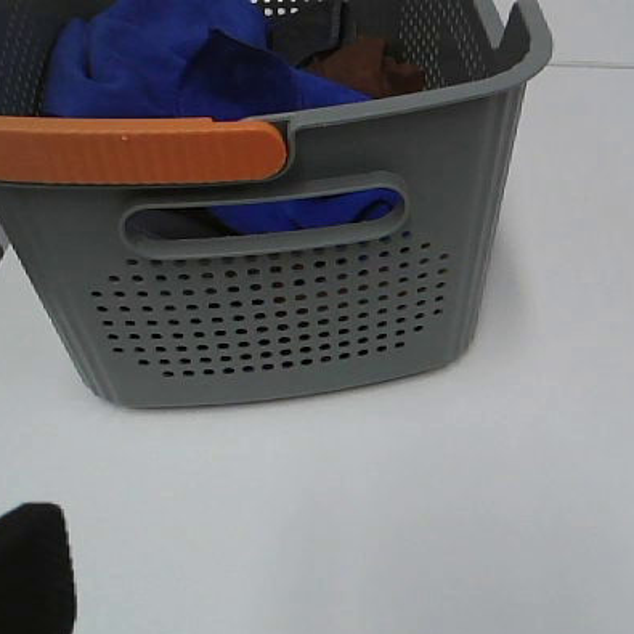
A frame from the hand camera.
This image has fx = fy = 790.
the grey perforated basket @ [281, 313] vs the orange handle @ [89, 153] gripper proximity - the orange handle
